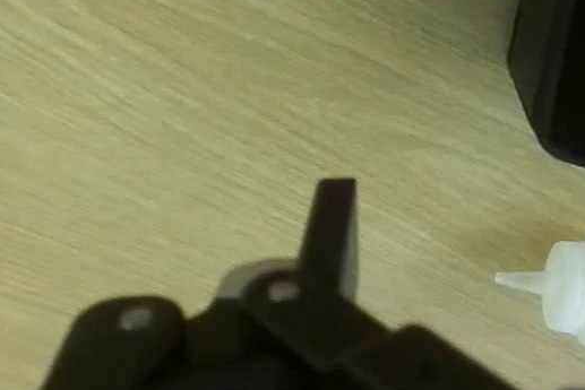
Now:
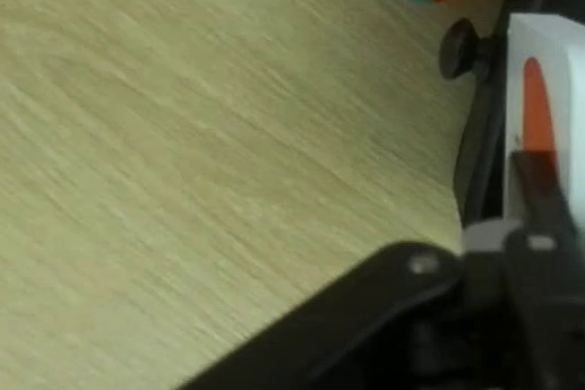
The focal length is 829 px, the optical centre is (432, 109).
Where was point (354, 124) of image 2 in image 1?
[403, 18]
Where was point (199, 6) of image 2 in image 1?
out of view
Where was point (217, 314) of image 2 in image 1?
[291, 204]
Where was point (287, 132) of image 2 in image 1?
[336, 33]
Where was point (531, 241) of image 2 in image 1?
on the gripper
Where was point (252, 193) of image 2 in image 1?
[309, 94]
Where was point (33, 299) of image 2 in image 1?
[114, 211]
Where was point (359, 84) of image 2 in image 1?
out of view
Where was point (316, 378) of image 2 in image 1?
on the gripper
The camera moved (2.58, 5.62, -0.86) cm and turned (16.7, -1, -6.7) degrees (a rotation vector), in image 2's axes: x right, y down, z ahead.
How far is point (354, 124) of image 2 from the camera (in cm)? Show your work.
In image 1: (403, 18)
Lens distortion: small
Without the rotation = (403, 18) rotated by (-16.7, 1, 6.7) degrees = (414, 259)
Parallax in y = 259 - 124 = 135 px
Pixels from centre = 259 - 109 = 150 px
Depth = (focal length * move down - pixels from centre * move ahead) / parallax = (829 * 5.62 - 150 * (-0.86)) / 135 = (4658.98 - (-129)) / 135 = 4787.98 / 135 = 35.5 cm
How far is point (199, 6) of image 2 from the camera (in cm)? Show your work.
In image 1: out of view, so can't triangulate
Estimated depth ~ 34.2 cm
